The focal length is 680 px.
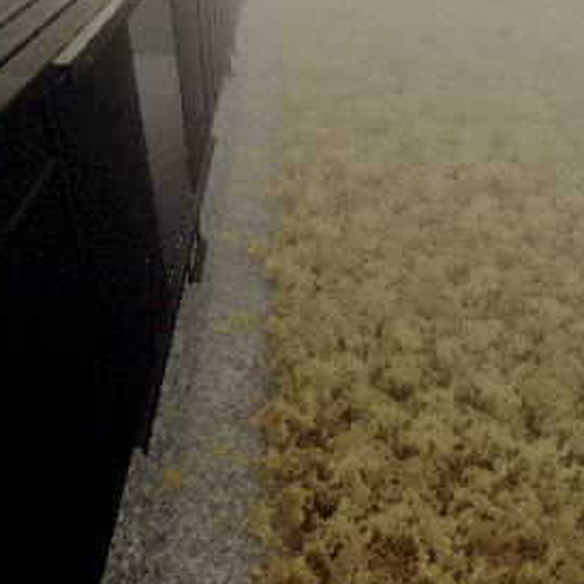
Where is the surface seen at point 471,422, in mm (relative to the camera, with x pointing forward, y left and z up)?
(9075, -2428, -1752)

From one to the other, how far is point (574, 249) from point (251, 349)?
20.0ft

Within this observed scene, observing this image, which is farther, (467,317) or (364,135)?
(364,135)

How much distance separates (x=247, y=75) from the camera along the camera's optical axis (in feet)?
66.1

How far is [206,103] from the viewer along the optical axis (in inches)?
492

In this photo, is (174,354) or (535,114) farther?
(535,114)

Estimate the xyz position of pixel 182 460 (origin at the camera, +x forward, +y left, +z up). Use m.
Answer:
(8.13, 1.27, -2.00)

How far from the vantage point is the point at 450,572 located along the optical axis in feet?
22.9

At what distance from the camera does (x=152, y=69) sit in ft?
52.6

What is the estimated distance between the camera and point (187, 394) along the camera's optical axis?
355 inches

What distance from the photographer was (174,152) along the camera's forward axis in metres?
12.1

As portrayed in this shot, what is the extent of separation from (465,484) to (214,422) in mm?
3206

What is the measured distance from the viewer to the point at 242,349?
9.81m

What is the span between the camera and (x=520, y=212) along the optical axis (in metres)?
14.1

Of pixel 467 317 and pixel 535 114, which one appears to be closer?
pixel 467 317

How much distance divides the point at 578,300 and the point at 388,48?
1465cm

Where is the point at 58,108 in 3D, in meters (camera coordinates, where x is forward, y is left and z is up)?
(4.65, 1.55, 1.23)

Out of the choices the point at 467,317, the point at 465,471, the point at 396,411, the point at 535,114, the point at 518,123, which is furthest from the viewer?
the point at 535,114

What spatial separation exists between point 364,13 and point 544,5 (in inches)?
307

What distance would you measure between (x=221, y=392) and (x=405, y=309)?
3259 millimetres

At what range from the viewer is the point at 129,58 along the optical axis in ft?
21.9

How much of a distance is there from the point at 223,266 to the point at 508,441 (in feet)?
18.2

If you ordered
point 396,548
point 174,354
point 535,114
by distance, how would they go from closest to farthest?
point 396,548
point 174,354
point 535,114
